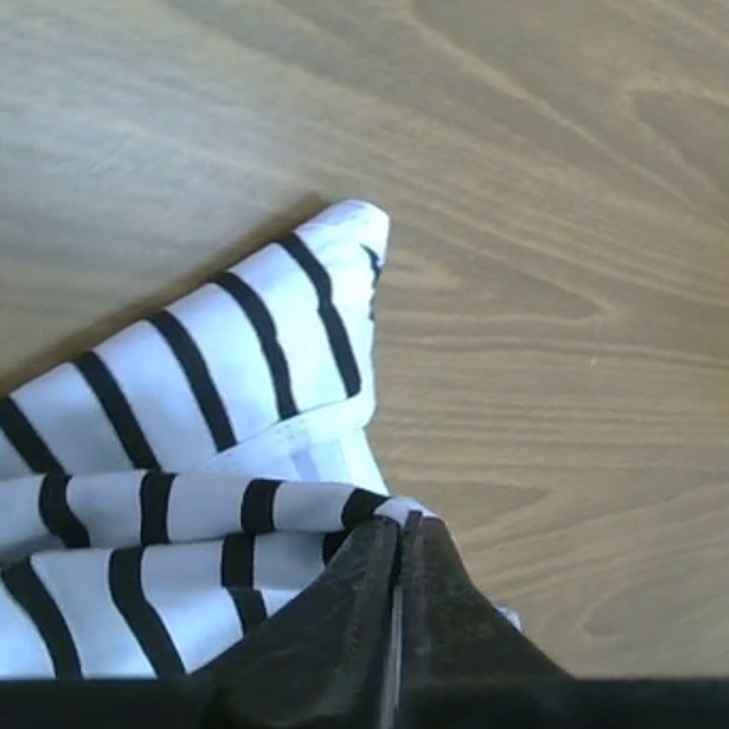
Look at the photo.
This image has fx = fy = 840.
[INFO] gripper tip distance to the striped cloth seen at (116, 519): 3 inches.
